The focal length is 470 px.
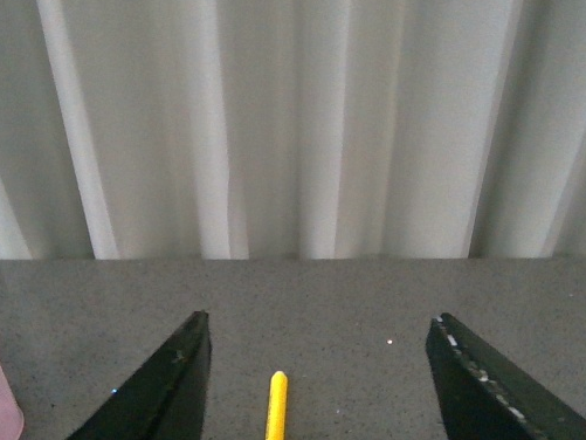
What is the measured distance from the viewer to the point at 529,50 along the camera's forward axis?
54.7 centimetres

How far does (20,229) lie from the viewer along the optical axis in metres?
0.617

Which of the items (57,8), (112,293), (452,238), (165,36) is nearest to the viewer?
(57,8)

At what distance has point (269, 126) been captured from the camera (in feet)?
1.922

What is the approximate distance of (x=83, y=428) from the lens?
65mm

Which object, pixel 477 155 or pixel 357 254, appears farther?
pixel 357 254

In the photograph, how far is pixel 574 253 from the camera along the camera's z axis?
692mm

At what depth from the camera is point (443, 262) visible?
2.133 ft

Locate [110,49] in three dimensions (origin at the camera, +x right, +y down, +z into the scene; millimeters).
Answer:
(-206, -192, 517)

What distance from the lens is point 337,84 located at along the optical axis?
20.89 inches

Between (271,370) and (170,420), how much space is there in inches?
16.22

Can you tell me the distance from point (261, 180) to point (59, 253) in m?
0.332

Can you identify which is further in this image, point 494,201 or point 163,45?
point 494,201

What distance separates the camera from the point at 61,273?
61.5 centimetres

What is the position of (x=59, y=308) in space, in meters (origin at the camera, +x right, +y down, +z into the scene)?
(-0.283, 0.107, 0.549)

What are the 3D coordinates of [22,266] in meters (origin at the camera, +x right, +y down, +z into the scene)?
(-0.375, 0.064, 0.628)

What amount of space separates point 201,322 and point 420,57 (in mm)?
519

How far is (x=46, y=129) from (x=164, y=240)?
0.217 m

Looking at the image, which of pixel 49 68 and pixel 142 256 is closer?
pixel 49 68

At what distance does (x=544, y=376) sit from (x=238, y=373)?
0.997 feet

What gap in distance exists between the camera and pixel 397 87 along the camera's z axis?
0.561 m

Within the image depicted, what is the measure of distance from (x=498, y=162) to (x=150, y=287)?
18.92 inches

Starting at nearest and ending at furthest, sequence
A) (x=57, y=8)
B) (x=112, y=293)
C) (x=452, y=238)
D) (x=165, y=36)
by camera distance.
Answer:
(x=57, y=8) → (x=165, y=36) → (x=112, y=293) → (x=452, y=238)
